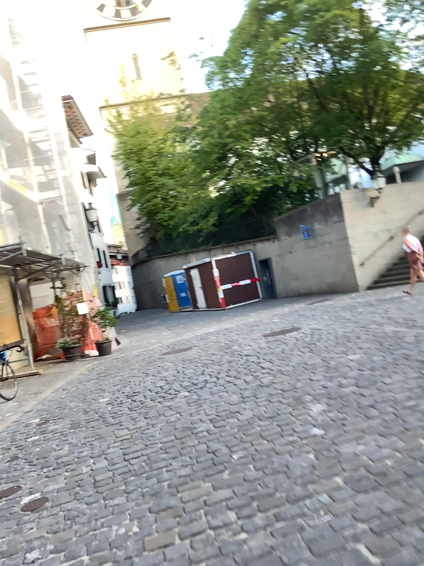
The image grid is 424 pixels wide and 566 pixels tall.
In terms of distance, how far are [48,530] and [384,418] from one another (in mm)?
2410

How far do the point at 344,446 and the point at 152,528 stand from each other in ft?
4.40

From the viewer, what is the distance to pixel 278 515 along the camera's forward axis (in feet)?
8.05

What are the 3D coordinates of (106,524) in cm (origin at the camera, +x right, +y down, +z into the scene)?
(-63, 147, 280)

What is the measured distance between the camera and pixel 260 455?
3273 mm

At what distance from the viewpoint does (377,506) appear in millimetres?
2340

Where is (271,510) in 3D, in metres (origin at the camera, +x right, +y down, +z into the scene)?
(0.33, 1.25, 2.51)

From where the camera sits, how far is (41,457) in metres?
4.27

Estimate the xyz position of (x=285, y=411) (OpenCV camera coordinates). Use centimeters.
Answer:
(65, 118, 413)

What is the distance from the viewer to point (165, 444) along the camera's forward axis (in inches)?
154

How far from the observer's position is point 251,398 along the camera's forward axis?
4.74 metres

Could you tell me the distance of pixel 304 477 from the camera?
110 inches

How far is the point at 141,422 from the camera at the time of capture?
469 centimetres

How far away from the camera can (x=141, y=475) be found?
3.40m
